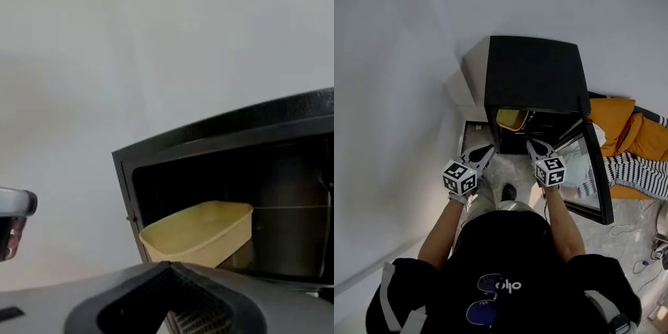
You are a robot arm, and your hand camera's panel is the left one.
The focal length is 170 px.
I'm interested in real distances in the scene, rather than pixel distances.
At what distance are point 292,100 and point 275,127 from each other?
27 mm

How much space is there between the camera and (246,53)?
40.6 centimetres

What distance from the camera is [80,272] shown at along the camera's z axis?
1.486 feet

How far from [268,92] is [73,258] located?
2.524ft

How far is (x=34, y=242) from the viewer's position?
0.38 metres

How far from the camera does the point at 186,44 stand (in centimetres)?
52.1

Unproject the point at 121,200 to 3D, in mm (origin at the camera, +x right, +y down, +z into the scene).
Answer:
(-177, 127, 620)

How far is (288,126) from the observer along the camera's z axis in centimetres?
11.6

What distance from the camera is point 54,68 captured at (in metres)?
0.49

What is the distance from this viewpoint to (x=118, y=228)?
588 mm

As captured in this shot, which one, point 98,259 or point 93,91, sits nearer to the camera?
point 98,259

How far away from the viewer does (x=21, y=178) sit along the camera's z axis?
1.283ft

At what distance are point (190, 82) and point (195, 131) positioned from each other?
0.46m

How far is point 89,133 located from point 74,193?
21.6cm

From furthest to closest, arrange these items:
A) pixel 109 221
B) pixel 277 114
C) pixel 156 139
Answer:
pixel 109 221
pixel 156 139
pixel 277 114

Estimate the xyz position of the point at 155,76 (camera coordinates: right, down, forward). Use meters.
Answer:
(-0.048, -0.365, 0.632)

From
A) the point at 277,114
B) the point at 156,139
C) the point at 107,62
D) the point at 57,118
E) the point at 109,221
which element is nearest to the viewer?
the point at 277,114

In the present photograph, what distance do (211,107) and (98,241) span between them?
23.38 inches

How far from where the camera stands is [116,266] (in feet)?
1.79

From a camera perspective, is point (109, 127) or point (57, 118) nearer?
point (57, 118)

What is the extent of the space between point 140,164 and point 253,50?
0.46m

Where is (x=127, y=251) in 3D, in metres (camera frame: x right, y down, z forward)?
(-0.158, 0.335, 0.597)

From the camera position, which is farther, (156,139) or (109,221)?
(109,221)
